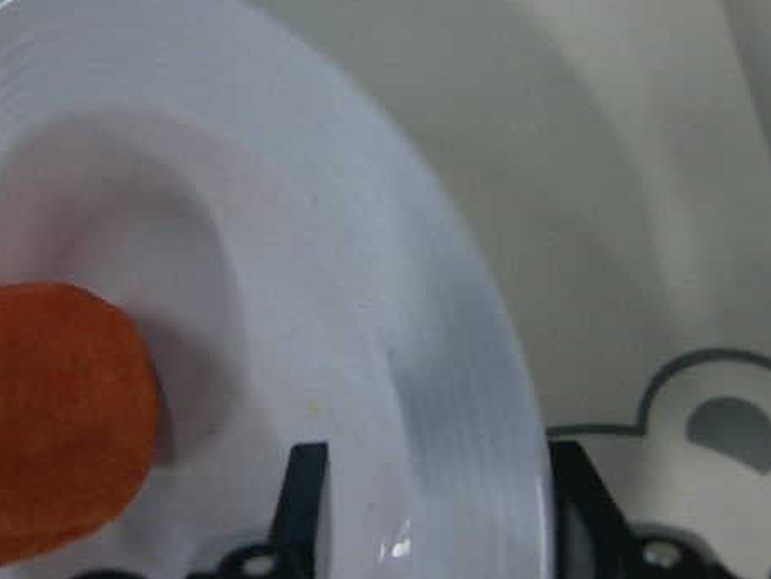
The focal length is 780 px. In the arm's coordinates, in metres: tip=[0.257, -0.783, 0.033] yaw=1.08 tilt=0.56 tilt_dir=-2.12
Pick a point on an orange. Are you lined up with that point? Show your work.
Orange: at (5, 400)
Going straight down, the gripper lands at: (435, 493)
Error right in the picture ≈ -0.096 m
Error up in the picture ≈ 0.014 m
Picture right, in the arm's axes = (cos(yaw), sin(yaw)) = (cos(1.08), sin(1.08)) = (0.471, 0.882)
Picture up, in the arm's axes = (-sin(yaw), cos(yaw)) = (-0.882, 0.471)
Move = error right × picture right + error up × picture up = -0.096 × (0.471, 0.882) + 0.014 × (-0.882, 0.471) = (-0.058, -0.078) m
Target = tip + move = (0.257, -0.783) + (-0.058, -0.078) = (0.199, -0.861) m
Distance to move = √((-0.058)² + (-0.078)²) = 0.097 m
Lined up (within 0.02 m)? 0.097 ≥ 0.02, so no
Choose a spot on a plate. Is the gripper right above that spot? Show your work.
Plate: at (125, 136)
Going straight down, the gripper lands at: (435, 493)
Error right in the picture ≈ -0.079 m
Error up in the picture ≈ 0.074 m
Picture right, in the arm's axes = (cos(yaw), sin(yaw)) = (cos(1.08), sin(1.08)) = (0.471, 0.882)
Picture up, in the arm's axes = (-sin(yaw), cos(yaw)) = (-0.882, 0.471)
Move = error right × picture right + error up × picture up = -0.079 × (0.471, 0.882) + 0.074 × (-0.882, 0.471) = (-0.102, -0.035) m
Target = tip + move = (0.257, -0.783) + (-0.102, -0.035) = (0.155, -0.818) m
Distance to move = √((-0.102)² + (-0.035)²) = 0.108 m
Lined up (within 0.02 m)? 0.108 ≥ 0.02, so no
